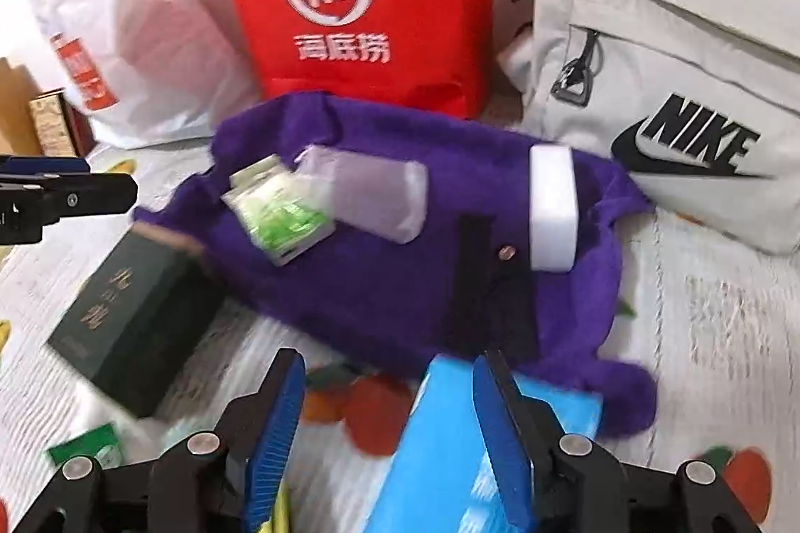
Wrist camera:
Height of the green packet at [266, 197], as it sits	3.9cm
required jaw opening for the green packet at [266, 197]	5.1cm
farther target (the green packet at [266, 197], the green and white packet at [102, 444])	the green packet
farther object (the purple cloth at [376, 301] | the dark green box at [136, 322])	the purple cloth
